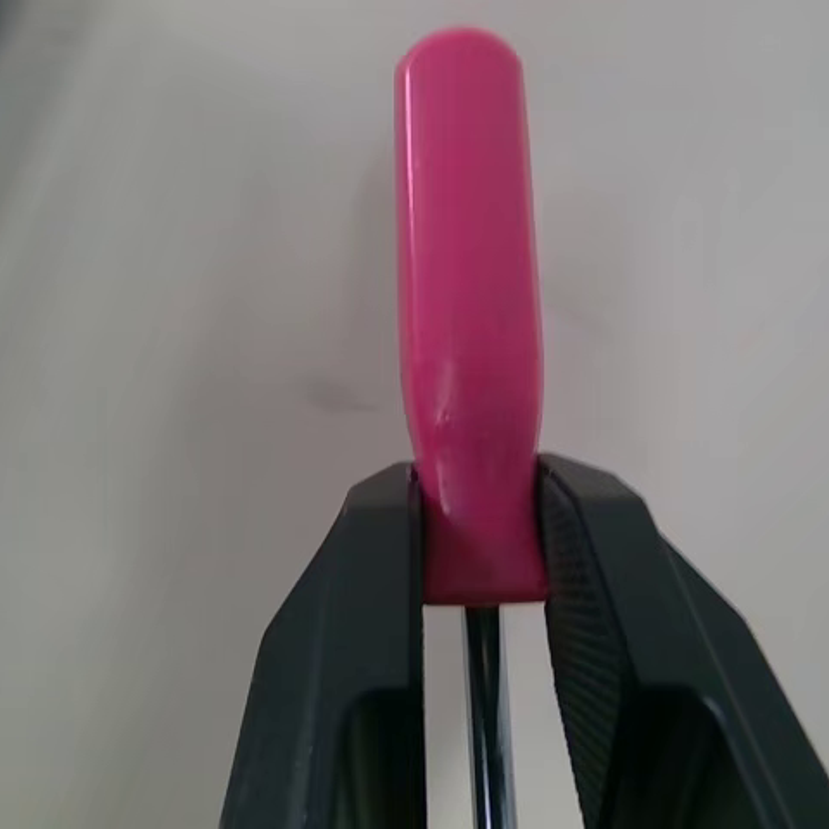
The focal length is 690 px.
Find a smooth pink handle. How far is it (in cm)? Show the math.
Location: (468, 310)
Edges: (399, 320), (537, 314)
Apparent size = √((537 − 399)² + (320 − 314)²) = 138 px
Actual size ≈ 1.9 cm
Depth = focal length × actual size / apparent size = 690 × 1.9 / 138 = 9.5 cm
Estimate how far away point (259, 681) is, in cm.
6.1
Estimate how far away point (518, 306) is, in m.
0.093
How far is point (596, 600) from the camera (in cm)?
6.5
